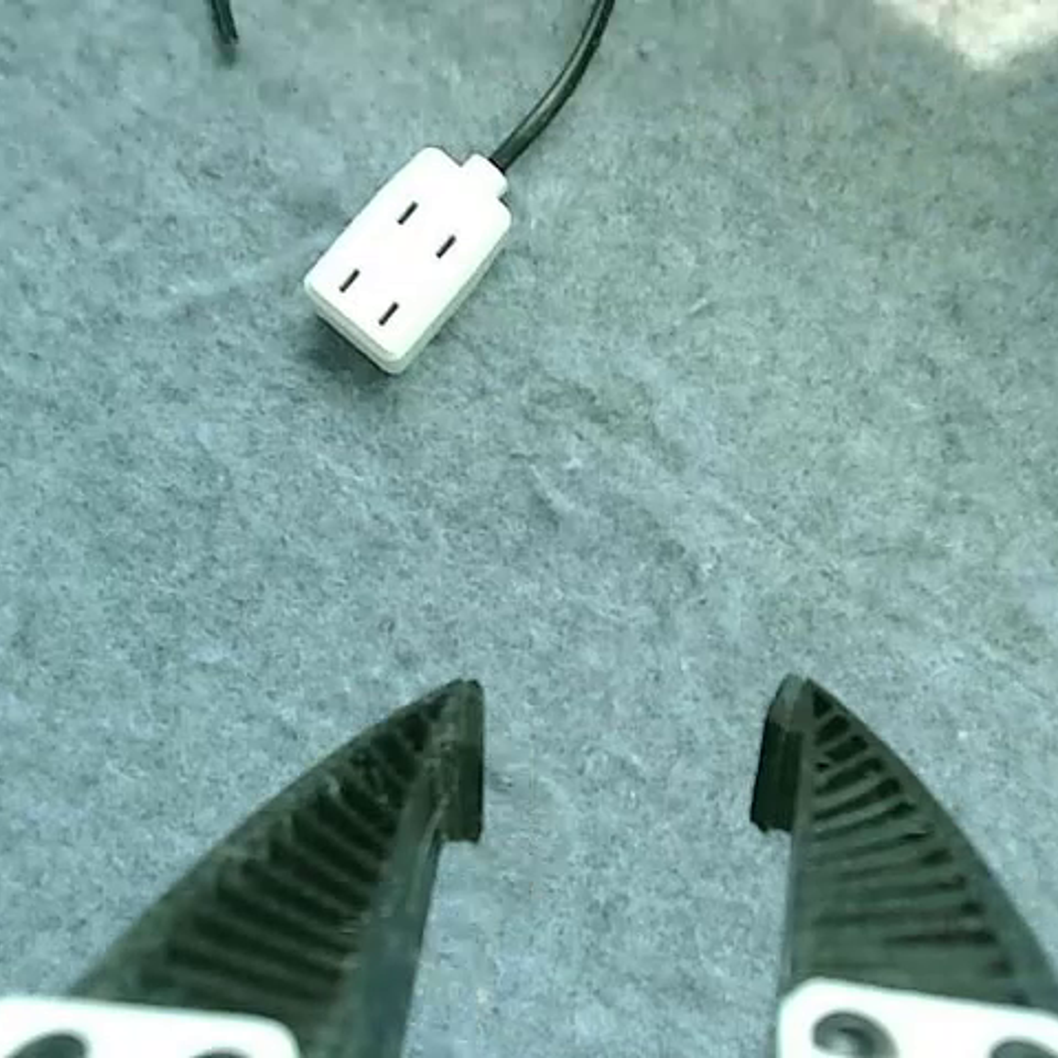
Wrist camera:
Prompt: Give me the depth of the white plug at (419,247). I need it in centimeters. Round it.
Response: It's 24 centimeters away.

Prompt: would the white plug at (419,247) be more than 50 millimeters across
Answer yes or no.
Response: no

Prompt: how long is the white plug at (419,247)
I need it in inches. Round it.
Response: 2 inches.

